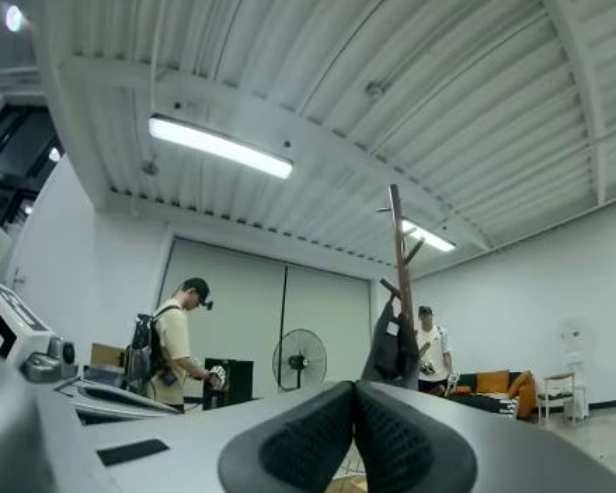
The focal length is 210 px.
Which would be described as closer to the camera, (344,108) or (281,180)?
(344,108)

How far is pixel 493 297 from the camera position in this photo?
11.001ft

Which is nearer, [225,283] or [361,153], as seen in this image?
[361,153]

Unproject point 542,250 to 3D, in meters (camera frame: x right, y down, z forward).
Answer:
(4.408, -0.077, 2.586)

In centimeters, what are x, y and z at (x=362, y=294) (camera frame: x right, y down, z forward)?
(141.0, 124.1, 529.9)

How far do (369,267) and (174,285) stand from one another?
14.191 ft

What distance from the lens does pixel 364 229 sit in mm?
4065

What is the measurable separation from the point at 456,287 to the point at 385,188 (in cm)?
331.0

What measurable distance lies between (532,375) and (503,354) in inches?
29.35

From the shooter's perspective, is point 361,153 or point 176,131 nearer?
point 176,131

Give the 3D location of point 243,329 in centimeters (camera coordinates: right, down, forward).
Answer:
(-127.0, 154.2, 387.7)

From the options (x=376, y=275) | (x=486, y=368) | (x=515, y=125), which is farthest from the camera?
(x=376, y=275)

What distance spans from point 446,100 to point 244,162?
2.175m

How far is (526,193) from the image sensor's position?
234.2 cm

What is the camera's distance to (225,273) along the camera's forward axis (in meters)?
4.118

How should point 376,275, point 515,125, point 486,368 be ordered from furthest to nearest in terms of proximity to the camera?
point 376,275, point 486,368, point 515,125

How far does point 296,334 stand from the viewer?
10.517 ft

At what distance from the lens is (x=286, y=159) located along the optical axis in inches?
87.87

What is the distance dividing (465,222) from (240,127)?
3.787m

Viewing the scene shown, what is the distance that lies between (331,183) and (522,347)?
4626mm

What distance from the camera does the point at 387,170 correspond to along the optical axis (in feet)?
8.338

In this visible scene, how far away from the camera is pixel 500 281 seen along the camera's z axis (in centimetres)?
329.9

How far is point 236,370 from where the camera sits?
8.316 feet
